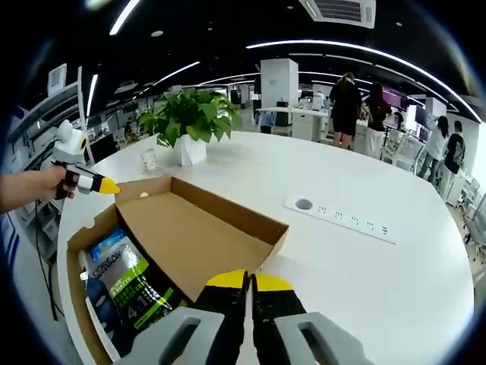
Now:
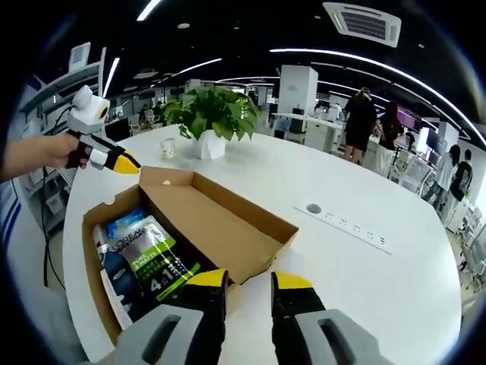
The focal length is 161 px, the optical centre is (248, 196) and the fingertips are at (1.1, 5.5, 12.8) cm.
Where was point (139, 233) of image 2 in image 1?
[115, 256]
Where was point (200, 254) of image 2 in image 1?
[168, 279]
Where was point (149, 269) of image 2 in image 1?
[125, 296]
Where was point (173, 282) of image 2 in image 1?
[148, 309]
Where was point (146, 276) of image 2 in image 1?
[122, 303]
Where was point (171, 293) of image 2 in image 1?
[147, 321]
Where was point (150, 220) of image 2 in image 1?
[125, 242]
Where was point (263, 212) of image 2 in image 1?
[249, 213]
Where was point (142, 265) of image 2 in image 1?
[118, 292]
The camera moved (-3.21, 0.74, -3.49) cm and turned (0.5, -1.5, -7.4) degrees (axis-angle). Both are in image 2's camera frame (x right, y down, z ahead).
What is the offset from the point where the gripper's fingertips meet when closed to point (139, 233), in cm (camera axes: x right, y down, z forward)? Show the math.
Match in image 1: (115, 256)
Lens distortion: too large to triangulate
Depth ≈ 20.4 cm
Right of the camera ≈ -17.1 cm
Down from the camera ≈ 5.7 cm
From the fingertips = (right, down, depth) - fingertips = (-17.1, 5.7, 20.4) - (1.1, 5.5, 12.8) = (-18.2, 0.2, 7.6) cm
Between the fingers? no
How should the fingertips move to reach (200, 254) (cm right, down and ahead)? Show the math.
Match in image 1: (168, 279)
Lens distortion: too large to triangulate
Depth ≈ 17.5 cm
Right of the camera ≈ -5.7 cm
Down from the camera ≈ 6.8 cm
From the fingertips = (right, down, depth) - fingertips = (-5.7, 6.8, 17.5) - (1.1, 5.5, 12.8) = (-6.8, 1.3, 4.7) cm
Between the fingers? no
